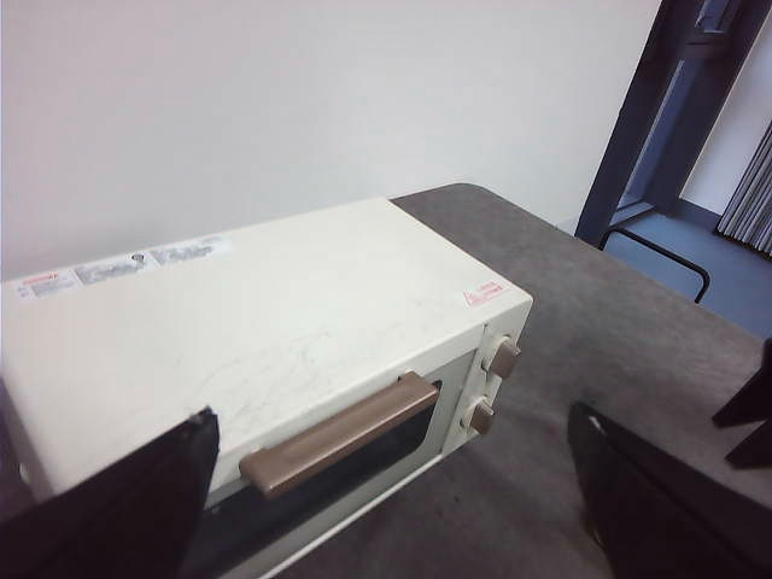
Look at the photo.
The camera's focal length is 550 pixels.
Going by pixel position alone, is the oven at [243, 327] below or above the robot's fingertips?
Above
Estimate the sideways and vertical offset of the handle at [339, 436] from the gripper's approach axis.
34 millimeters left and 124 millimeters down
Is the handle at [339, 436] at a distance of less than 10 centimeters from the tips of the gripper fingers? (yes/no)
No
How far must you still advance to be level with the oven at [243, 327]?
Approximately 236 millimeters
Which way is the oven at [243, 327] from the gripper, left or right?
Left
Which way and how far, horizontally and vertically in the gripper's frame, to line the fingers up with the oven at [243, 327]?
105 millimeters left and 84 millimeters down
